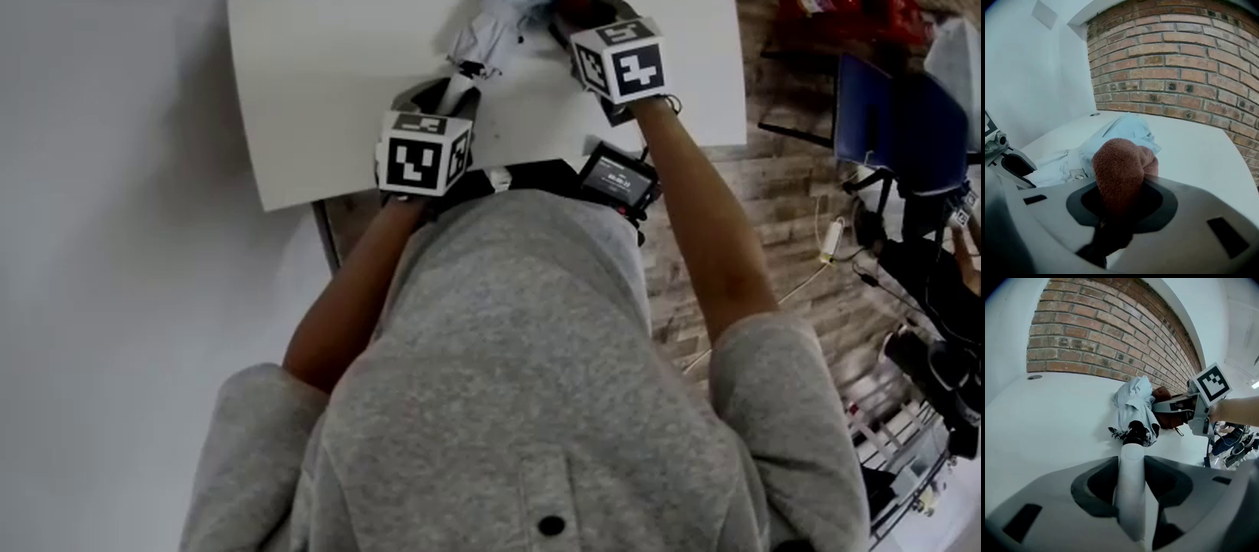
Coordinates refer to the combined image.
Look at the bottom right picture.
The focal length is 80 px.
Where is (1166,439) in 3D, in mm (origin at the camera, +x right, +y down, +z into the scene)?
(125, 70, 202)

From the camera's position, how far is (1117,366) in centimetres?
47.6

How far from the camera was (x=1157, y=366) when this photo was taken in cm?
59.9

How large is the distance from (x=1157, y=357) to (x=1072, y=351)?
615mm

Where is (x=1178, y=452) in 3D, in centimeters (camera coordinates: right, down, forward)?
(14.7, 10.0, 17.2)

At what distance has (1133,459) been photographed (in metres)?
0.09

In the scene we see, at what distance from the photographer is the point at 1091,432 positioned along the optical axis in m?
0.15

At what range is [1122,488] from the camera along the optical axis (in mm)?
73

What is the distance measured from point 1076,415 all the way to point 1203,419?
0.939 feet

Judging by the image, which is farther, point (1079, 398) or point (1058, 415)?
point (1079, 398)

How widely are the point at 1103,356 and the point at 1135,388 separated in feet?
1.21

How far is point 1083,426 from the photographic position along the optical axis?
6.21 inches

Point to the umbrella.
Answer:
(1138, 406)

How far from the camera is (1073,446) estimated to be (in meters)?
0.12

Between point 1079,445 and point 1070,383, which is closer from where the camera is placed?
point 1079,445

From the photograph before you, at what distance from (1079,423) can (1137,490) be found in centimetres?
15.0

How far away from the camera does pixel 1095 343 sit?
0.34m

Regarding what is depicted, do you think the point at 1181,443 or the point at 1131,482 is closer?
the point at 1131,482
